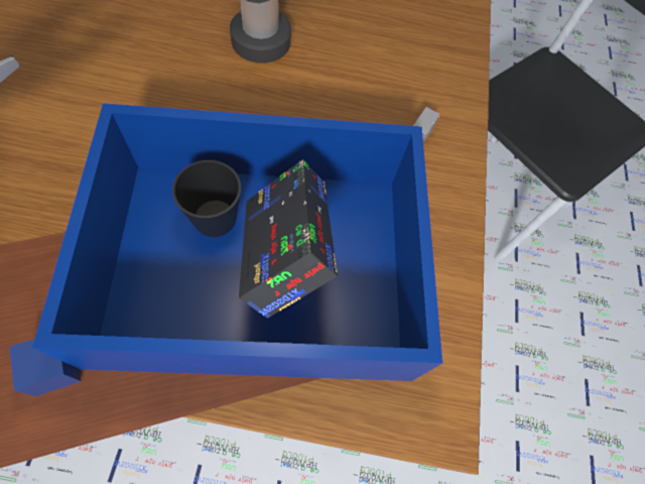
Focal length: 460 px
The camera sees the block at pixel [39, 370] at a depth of 49.7 cm.
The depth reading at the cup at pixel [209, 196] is 64.0 cm.
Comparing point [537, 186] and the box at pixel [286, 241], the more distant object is point [537, 186].
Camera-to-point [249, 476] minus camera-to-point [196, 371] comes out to 75.8 cm.
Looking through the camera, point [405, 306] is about 57.2 cm away.
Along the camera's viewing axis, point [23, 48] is 74.8 cm out.
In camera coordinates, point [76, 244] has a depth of 48.8 cm.
